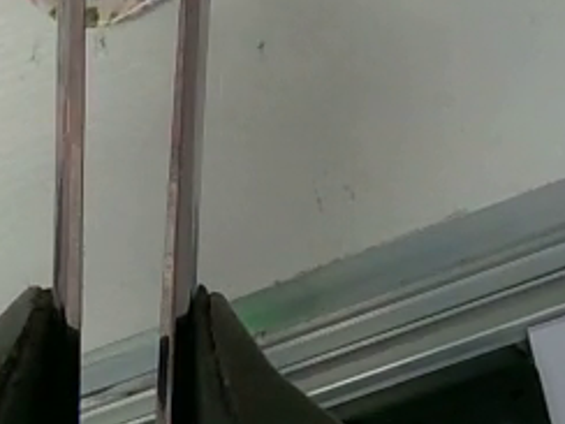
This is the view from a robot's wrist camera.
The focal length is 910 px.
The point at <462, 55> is 0.0 cm above the table.
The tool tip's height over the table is 15.6 cm.
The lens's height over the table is 28.6 cm.
